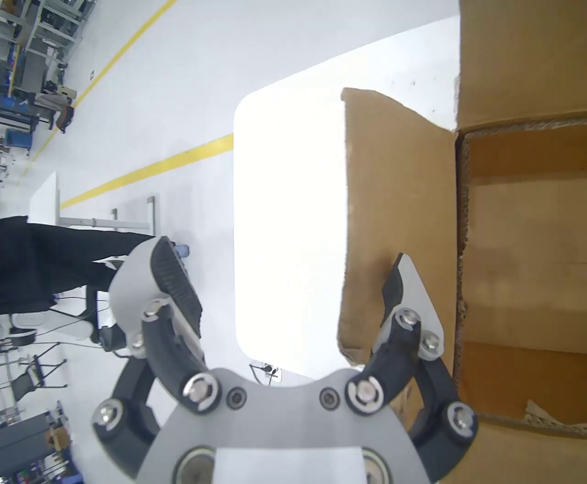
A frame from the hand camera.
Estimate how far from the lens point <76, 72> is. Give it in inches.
About 104.2 inches from the camera.
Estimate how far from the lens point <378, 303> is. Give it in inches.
About 5.1 inches from the camera.
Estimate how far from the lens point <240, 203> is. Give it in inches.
About 19.7 inches from the camera.
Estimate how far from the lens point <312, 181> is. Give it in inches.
About 16.0 inches from the camera.
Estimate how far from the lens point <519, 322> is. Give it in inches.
About 10.1 inches from the camera.
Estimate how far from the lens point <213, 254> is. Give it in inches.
About 56.0 inches from the camera.
